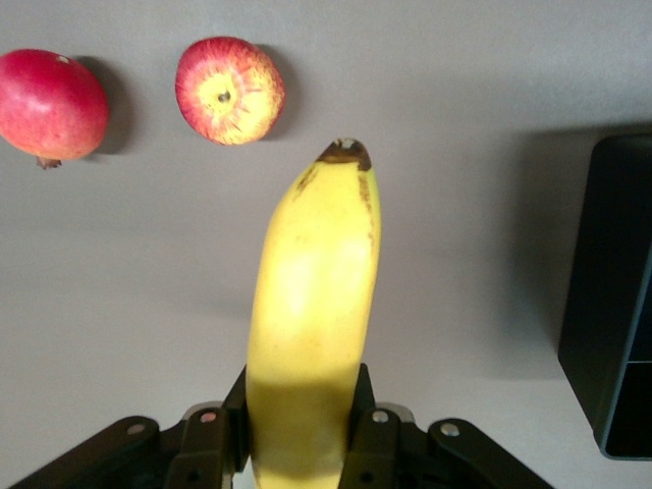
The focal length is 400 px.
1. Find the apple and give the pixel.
229,91
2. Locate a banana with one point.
312,306
